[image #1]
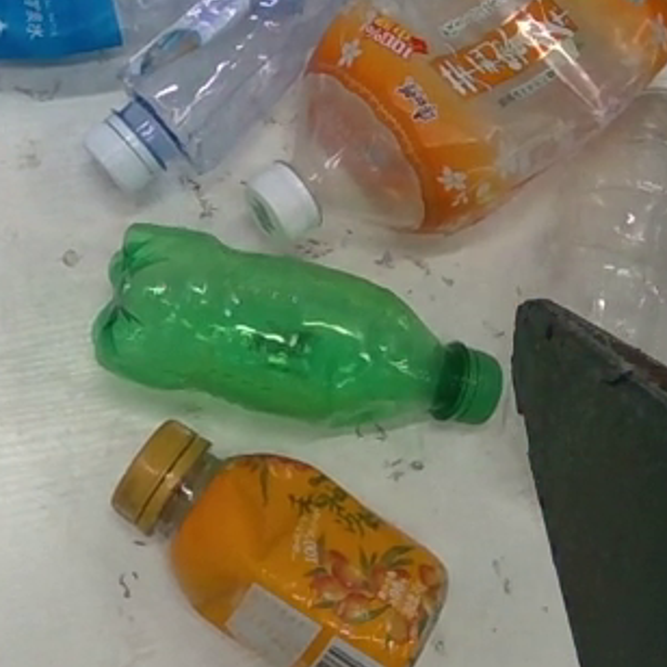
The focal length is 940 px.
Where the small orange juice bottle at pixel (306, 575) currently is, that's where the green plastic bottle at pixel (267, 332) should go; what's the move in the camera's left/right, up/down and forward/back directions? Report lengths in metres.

0.013 m right, 0.077 m down, 0.033 m back

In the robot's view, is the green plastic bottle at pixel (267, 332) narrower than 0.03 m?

No

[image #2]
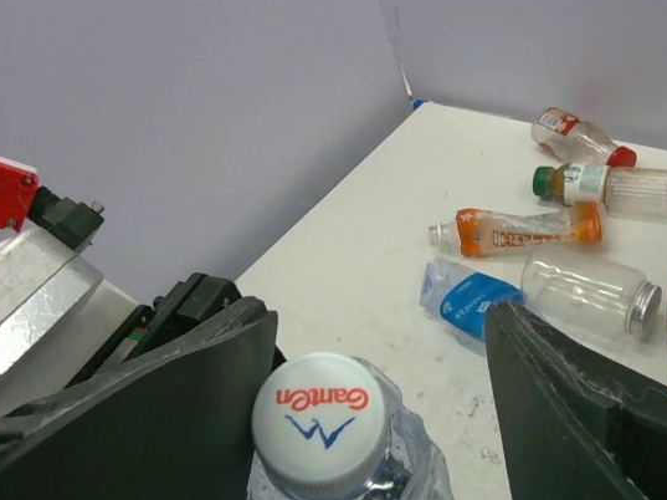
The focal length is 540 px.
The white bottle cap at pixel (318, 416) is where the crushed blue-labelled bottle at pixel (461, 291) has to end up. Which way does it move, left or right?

Left

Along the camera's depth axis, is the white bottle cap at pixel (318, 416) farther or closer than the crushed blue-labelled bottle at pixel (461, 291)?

Closer

